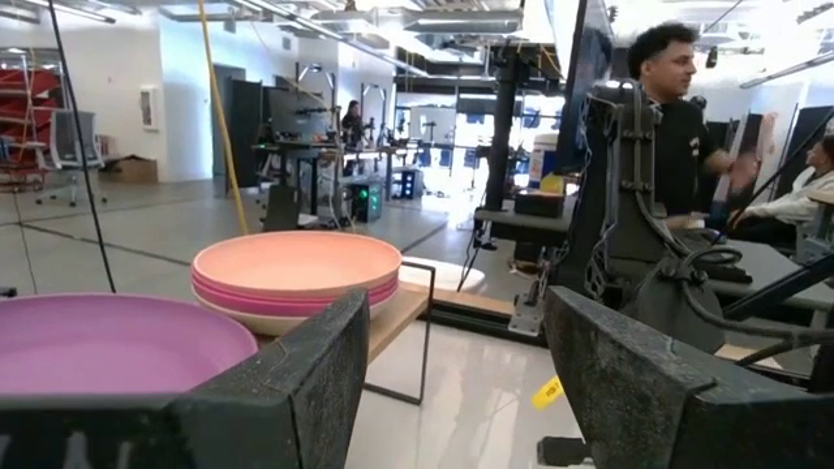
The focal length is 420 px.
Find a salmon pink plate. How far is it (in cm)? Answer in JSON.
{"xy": [291, 265], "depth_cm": 45.3}
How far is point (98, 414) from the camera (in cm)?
3.4
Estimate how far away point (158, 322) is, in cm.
32.2
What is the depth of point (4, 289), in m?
2.183
